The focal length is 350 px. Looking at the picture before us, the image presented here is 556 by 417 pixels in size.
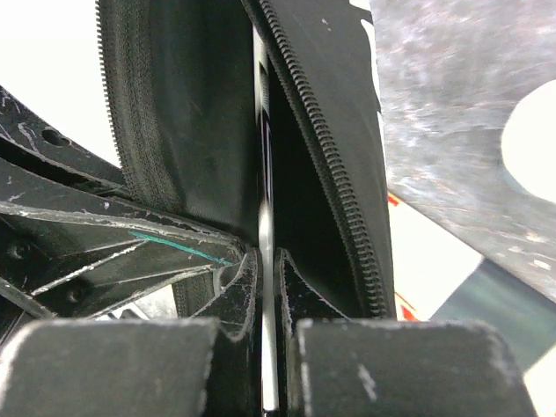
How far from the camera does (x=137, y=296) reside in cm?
13.9

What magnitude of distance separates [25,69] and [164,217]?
567 mm

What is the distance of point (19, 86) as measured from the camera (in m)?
0.521

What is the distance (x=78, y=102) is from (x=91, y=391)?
66.9 cm

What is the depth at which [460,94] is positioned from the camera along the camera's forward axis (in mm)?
346

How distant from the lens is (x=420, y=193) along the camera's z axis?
1.196 feet

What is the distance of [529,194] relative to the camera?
31.7 cm

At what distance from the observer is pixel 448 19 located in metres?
0.352

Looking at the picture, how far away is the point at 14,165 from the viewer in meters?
0.112

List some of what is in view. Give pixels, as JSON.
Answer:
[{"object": "thin shaft", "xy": [261, 128]}]

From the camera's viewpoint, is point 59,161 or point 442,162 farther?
point 442,162

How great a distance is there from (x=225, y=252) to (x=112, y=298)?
0.173 ft

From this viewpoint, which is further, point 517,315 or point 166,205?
point 517,315

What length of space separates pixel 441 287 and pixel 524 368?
97 mm

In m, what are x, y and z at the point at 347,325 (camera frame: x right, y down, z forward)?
(0.007, 0.012, 0.034)

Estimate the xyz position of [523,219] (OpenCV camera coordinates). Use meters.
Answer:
(0.229, 0.010, 0.319)

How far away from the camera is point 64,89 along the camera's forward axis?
55.8 cm
